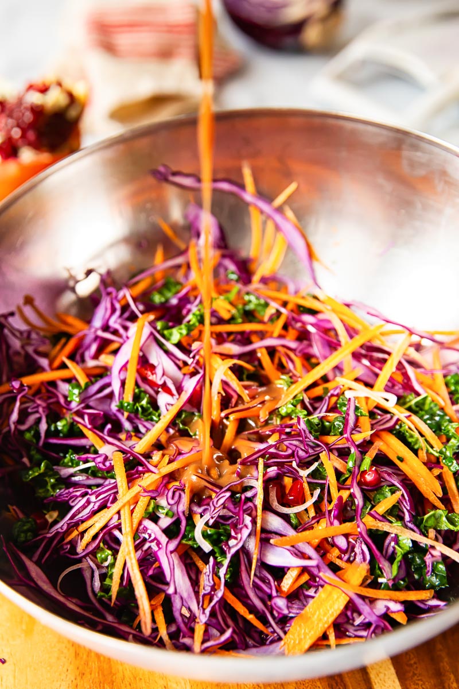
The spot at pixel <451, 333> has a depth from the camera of 45.7 centimeters.
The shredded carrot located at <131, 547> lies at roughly 37.2 centimeters from the camera.
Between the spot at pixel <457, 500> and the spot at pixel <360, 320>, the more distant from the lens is the spot at pixel <360, 320>.
